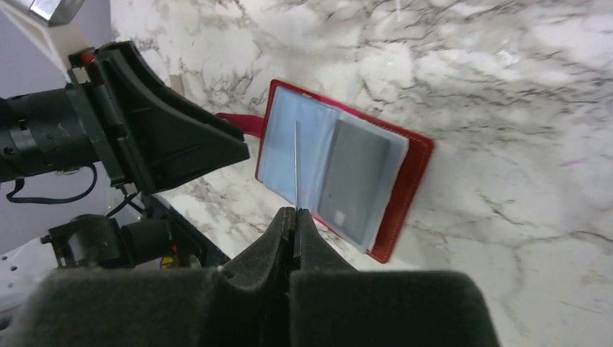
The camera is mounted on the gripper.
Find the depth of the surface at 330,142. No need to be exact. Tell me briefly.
That's 0.25 meters.
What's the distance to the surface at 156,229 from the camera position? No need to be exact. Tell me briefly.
The camera is 0.46 meters from the surface at 156,229.
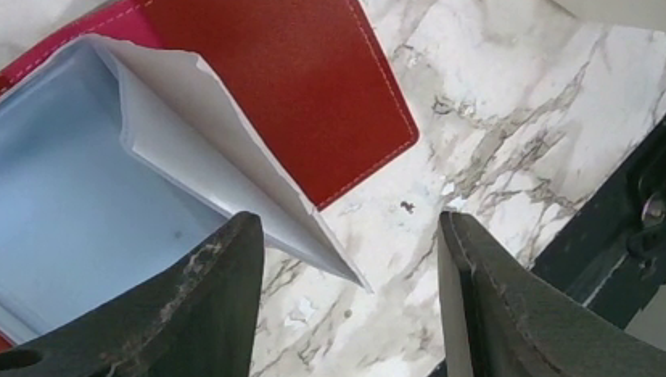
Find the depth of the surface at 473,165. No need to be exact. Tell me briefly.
That's 0.33 meters.
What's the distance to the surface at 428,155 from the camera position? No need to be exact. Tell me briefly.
The camera is 0.31 meters from the surface at 428,155.
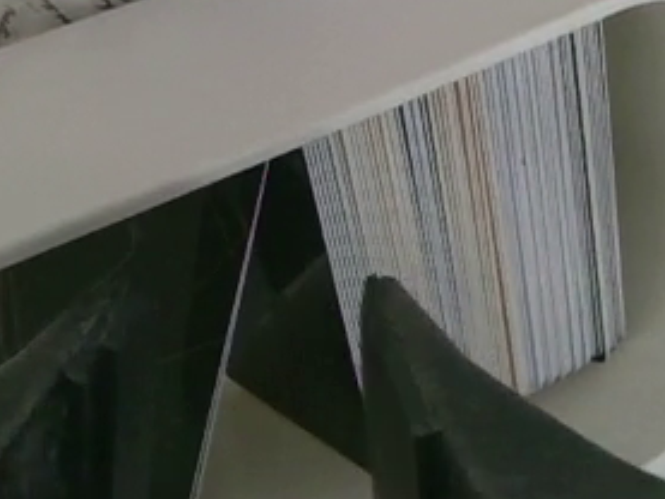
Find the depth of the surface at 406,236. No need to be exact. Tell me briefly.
That's 0.18 meters.
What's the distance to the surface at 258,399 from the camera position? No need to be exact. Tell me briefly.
The camera is 0.23 meters from the surface at 258,399.
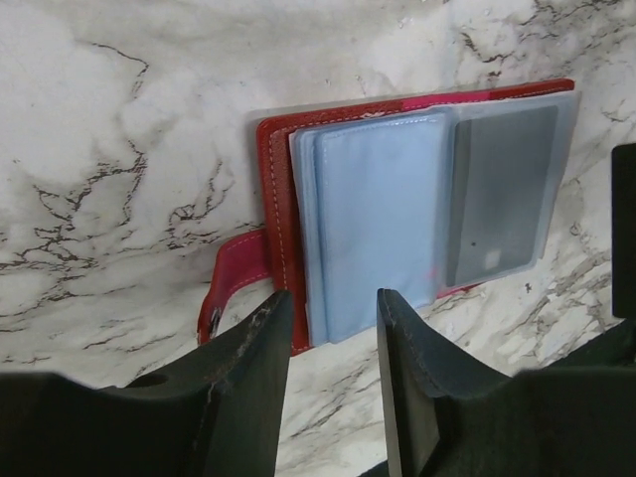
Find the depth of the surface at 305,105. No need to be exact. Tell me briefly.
That's 0.15 meters.
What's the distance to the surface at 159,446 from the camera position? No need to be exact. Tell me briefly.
The camera is 0.05 meters from the surface at 159,446.
